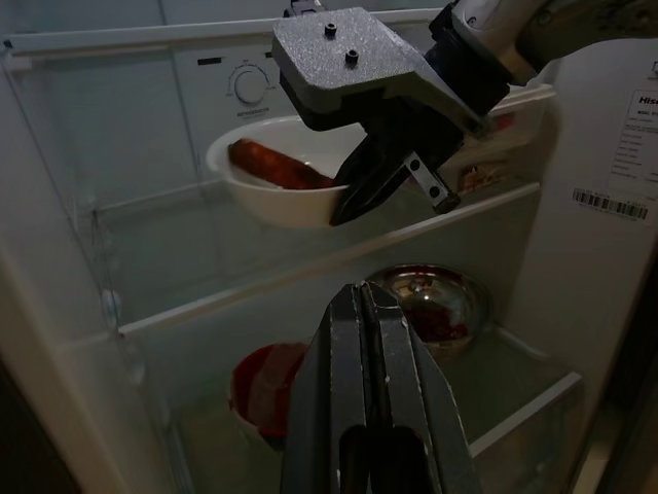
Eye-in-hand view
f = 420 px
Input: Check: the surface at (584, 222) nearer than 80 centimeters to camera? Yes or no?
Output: Yes
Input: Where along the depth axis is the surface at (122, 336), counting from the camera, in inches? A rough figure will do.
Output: 10
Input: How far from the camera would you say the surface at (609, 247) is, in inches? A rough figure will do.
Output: 16
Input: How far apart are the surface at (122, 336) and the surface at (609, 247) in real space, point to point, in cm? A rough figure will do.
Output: 42
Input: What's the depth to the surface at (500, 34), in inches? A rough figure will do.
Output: 8
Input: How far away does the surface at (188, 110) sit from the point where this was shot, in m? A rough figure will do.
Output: 0.44
